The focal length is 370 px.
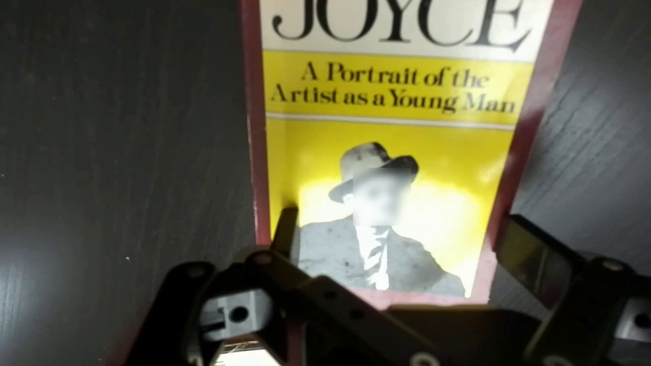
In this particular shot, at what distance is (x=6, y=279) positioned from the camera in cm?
20.4

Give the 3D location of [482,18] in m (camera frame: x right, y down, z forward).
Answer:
(0.050, -0.054, 0.120)

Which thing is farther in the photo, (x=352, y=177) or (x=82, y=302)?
(x=82, y=302)

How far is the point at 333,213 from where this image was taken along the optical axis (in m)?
0.155

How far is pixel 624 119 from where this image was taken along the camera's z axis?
14.2cm

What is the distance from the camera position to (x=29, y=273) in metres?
0.200

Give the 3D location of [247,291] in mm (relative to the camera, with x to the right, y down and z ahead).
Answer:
(-24, 32, 111)

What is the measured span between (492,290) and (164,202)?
165 millimetres

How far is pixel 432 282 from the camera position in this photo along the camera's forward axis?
6.57 inches

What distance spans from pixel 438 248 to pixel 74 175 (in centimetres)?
16.6

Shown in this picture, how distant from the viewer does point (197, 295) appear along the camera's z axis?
0.315 ft

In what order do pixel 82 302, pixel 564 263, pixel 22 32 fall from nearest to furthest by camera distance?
pixel 564 263 → pixel 22 32 → pixel 82 302

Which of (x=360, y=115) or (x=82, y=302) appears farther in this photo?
(x=82, y=302)

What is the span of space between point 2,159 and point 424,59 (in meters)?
0.187

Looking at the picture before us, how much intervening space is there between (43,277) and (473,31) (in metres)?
0.238

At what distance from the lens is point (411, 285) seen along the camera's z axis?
0.168 meters

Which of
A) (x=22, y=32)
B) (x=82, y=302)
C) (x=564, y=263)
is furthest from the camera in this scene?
(x=82, y=302)

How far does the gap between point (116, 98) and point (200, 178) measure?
46 millimetres

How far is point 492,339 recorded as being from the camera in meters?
0.085

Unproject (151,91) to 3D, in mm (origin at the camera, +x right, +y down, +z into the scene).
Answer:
(-70, -37, 149)

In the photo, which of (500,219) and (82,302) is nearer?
(500,219)

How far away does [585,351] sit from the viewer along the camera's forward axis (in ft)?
0.233

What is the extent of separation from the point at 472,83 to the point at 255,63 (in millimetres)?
76
